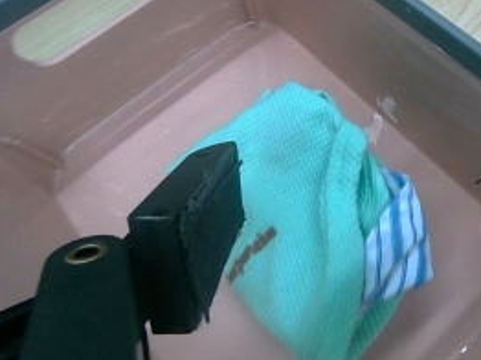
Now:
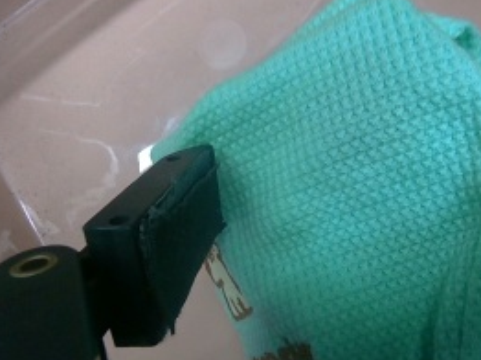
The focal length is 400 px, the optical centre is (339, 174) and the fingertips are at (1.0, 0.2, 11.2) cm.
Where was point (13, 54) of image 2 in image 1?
[81, 155]
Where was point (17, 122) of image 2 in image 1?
[80, 190]
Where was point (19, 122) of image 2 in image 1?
[81, 190]
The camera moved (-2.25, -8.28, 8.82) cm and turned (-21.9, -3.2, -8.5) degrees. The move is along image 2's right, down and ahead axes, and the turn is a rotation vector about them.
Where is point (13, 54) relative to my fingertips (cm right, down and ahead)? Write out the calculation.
Match in image 1: (81, 155)
Lens distortion: small
Without the rotation = (81, 155) rotated by (21.9, 3.2, 8.5) degrees = (102, -47)
Disparity in y = -47 - 54 = -101 px
Pixels from centre = -47 - 174 = -221 px
Depth = (focal length × move down - pixels from centre × move ahead) / disparity = (400 × (-8.28) - (-221) × 8.82) / (-101) = (-3312 - (-1949.22)) / (-101) = -1362.78 / (-101) = 13.5 cm
Right of the camera = (x - centre x) × depth / focal length = (13 - 339) × 13.5 / 400 = -11.0 cm
Down from the camera = (y - centre y) × depth / focal length = (54 - 174) × 13.5 / 400 = -4.0 cm
From the fingertips = (right, down, depth) - fingertips = (-11.0, -4.0, 13.5) - (1.0, 0.2, 11.2) = (-12.0, -4.2, 2.3) cm
Would closing now pinch that exact spot? no
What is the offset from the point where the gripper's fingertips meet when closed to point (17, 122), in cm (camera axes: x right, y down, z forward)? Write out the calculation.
Match in image 1: (80, 190)
Lens distortion: small
Without the rotation = (80, 190) rotated by (21.9, 3.2, 8.5) degrees = (104, -6)
Disparity in y = -6 - 122 = -128 px
Pixels from centre = -6 - 174 = -180 px
Depth = (focal length × move down - pixels from centre × move ahead) / disparity = (400 × (-8.28) - (-180) × 8.82) / (-128) = (-3312 - (-1587.6)) / (-128) = -1724.4 / (-128) = 13.5 cm
Right of the camera = (x - centre x) × depth / focal length = (17 - 339) × 13.5 / 400 = -10.9 cm
Down from the camera = (y - centre y) × depth / focal length = (122 - 174) × 13.5 / 400 = -1.8 cm
From the fingertips = (right, down, depth) - fingertips = (-10.9, -1.8, 13.5) - (1.0, 0.2, 11.2) = (-11.9, -2.0, 2.3) cm
Would closing now pinch that exact spot? no
